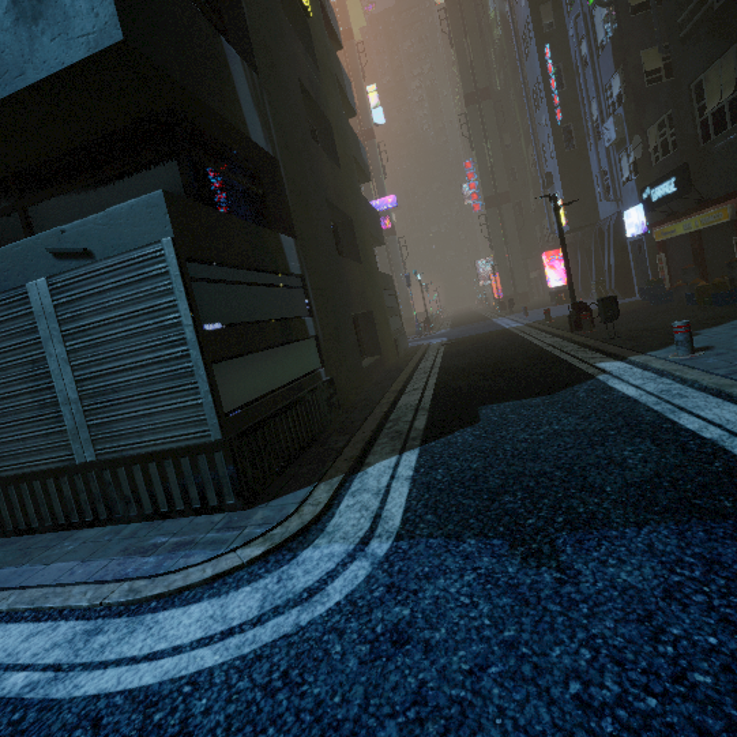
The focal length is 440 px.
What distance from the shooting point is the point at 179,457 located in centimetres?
474

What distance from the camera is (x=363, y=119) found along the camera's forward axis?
40.4 m

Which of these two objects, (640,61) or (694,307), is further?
(640,61)

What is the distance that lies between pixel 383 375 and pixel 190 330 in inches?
353

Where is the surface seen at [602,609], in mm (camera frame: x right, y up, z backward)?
(1228, -1271, -2401)

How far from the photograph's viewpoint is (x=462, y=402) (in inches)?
304

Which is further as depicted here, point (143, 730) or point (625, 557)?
point (625, 557)

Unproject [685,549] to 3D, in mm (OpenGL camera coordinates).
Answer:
(1892, -1084, -2752)

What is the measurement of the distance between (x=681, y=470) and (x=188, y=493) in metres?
4.72

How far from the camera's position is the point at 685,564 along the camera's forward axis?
262 cm

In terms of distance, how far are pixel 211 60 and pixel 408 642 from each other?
291 inches

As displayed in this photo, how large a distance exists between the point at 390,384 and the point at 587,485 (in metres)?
7.40

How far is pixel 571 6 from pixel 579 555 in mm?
27739

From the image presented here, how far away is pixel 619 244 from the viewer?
20683 mm

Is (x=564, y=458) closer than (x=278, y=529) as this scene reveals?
No

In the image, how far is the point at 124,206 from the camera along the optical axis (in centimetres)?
447

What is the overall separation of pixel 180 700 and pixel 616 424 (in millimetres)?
4840

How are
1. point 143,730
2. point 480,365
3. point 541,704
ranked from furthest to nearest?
point 480,365
point 143,730
point 541,704

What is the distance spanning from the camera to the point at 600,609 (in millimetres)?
2406

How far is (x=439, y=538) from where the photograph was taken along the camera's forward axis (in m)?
3.42

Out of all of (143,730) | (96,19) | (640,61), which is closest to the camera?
(143,730)

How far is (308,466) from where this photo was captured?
5.76 meters

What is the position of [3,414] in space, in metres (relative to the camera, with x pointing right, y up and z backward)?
(-4.54, -0.57, -5.15)
